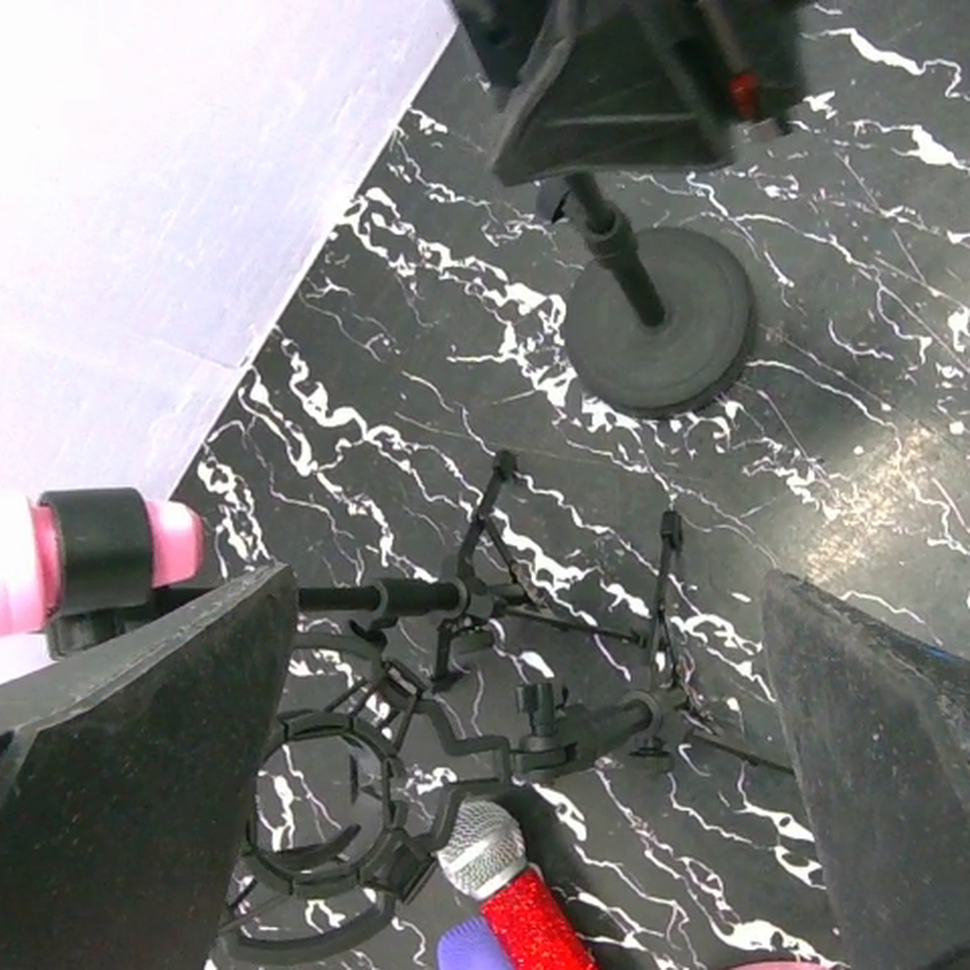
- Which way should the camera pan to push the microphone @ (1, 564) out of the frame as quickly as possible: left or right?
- right
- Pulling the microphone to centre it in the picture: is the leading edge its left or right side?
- right
